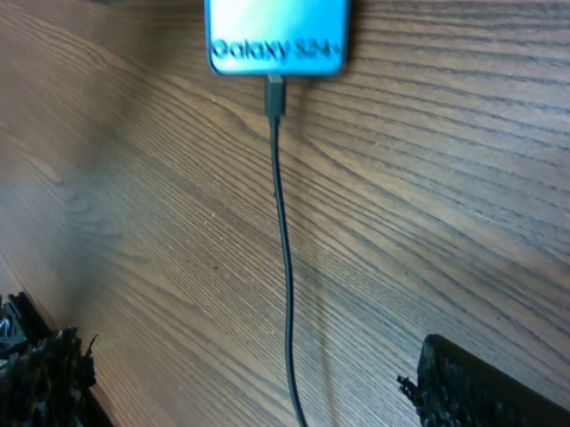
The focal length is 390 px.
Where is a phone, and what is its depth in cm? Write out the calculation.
Location: (280, 37)
Edges: (207, 37), (346, 37)
Apparent span = 346 - 207 = 139 px
Real span ≈ 7.4 cm
Distance from the camera = focal length · real span / apparent span = 390 · 7.4 / 139 = 20.8 cm
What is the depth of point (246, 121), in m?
0.28
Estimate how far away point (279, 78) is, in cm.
21.9
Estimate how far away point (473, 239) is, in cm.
19.0
